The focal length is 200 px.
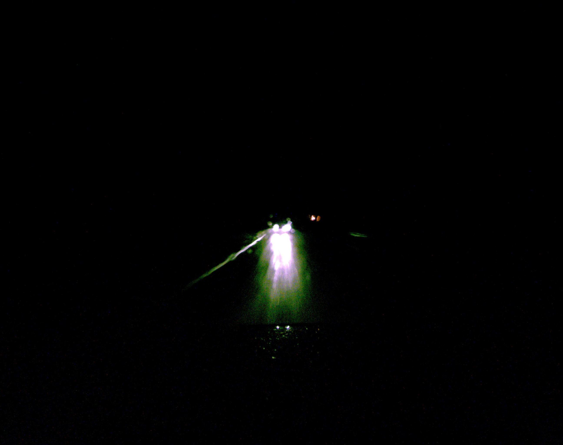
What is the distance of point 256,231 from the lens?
2989 cm

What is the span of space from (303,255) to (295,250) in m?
1.69

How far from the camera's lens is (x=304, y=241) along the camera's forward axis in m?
17.3

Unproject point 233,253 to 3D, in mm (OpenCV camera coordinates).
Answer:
(-2505, 1479, 10065)

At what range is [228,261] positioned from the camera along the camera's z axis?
862cm

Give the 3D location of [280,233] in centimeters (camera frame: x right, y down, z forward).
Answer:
(-25, 132, 2811)

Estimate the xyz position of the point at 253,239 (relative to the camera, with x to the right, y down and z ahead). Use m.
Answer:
(-2.48, 1.28, 16.70)

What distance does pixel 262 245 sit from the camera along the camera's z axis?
14.8 metres

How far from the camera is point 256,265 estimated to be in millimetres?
7932

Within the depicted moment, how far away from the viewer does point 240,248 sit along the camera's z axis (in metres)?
12.0

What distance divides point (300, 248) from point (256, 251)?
2931mm

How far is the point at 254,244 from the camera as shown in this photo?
15601 mm

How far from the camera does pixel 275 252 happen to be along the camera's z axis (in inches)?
442

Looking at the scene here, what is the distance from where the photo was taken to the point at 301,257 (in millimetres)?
9532
